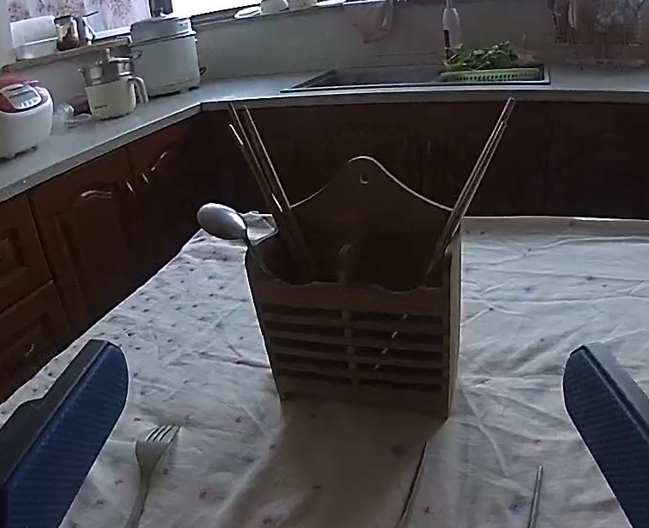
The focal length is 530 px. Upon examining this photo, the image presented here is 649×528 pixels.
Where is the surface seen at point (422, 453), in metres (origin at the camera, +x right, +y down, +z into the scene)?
(0.069, 0.138, 0.358)

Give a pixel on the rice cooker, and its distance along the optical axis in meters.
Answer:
(1, 119), 1.139 meters

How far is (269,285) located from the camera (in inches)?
14.83

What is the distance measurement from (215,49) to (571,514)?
7.316 feet

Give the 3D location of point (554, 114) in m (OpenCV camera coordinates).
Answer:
(0.590, -0.369, 1.213)

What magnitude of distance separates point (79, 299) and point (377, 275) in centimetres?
108.2

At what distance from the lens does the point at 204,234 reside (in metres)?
0.759

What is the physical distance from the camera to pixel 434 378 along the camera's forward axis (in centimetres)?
37.1

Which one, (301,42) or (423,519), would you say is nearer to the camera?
(423,519)

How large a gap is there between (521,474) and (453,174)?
1.171 m

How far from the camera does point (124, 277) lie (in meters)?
1.398

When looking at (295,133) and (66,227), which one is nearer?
(66,227)

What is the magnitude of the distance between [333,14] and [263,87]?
0.447m

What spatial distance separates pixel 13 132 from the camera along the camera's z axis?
118.2 centimetres

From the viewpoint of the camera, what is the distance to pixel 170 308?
0.581 metres

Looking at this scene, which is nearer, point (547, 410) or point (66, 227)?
point (547, 410)

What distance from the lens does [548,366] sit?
16.26 inches

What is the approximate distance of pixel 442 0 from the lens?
5.382ft
